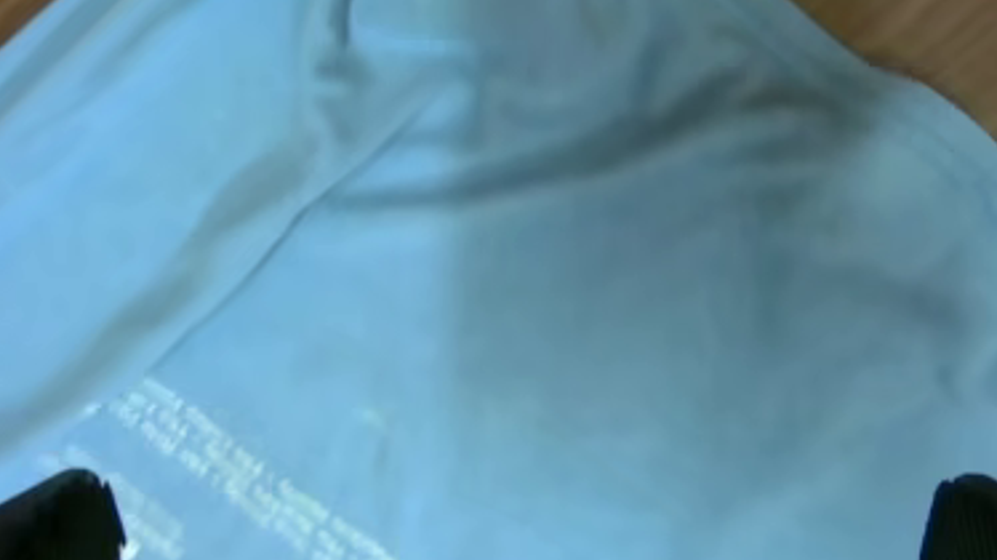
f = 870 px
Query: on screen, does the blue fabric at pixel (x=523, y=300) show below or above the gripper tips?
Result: above
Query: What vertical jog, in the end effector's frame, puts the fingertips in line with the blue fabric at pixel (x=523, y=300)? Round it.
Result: down 8 centimeters
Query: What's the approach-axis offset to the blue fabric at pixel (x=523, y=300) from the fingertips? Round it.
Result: 18 centimeters
